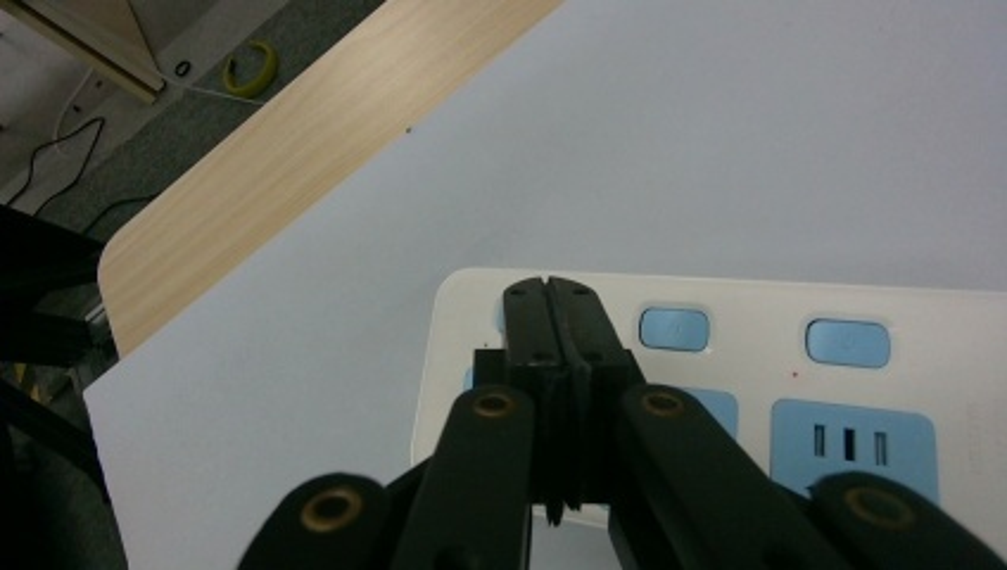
* **est. length of the blue switch located at (x=675, y=328) (metres):** 0.02
* **the strip located at (x=948, y=331) depth estimate (metres):** 0.12
* **camera-to-blue switch located at (x=675, y=328) distance (metres):** 0.14
